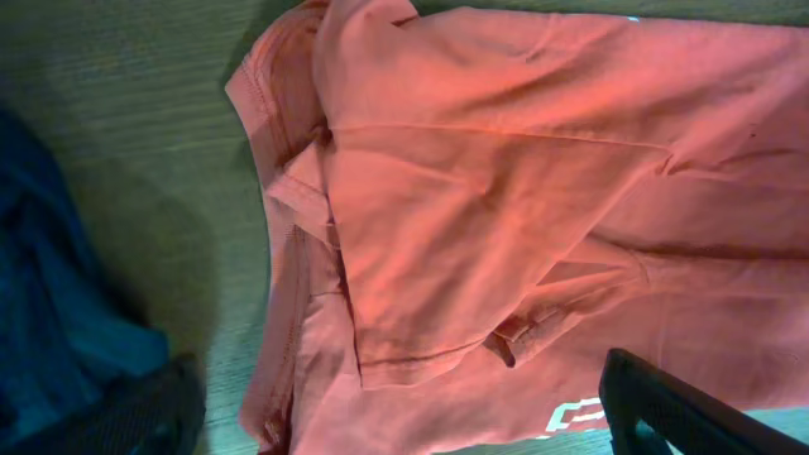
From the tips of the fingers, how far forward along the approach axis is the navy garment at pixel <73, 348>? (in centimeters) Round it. 8 centimeters
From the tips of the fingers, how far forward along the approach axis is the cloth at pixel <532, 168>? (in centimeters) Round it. 15 centimeters
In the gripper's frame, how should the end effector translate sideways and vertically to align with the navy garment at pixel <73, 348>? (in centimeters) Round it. 16 centimeters to the left; 7 centimeters down
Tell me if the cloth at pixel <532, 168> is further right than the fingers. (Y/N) Y
